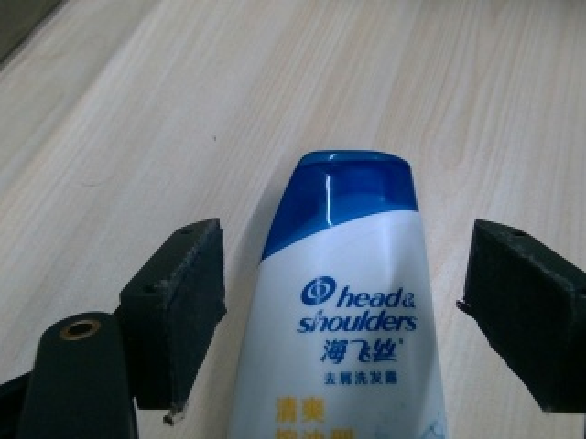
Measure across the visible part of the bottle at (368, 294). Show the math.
Real size: about 5.1 cm
Opposite edges: (255, 294), (429, 294)
Size in pixels = 429 - 255 = 174 px
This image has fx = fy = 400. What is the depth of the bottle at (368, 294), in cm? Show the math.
Distance from the camera = focal length * real size / size in pixels = 400 * 5.1 / 174 = 11.7 cm
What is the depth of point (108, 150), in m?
0.154
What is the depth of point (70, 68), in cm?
16.4
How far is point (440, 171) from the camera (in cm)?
17.3
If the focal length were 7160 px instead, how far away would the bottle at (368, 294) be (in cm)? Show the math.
Distance from the camera = focal length * real size / size in pixels = 7160 * 5.1 / 174 = 209.9 cm
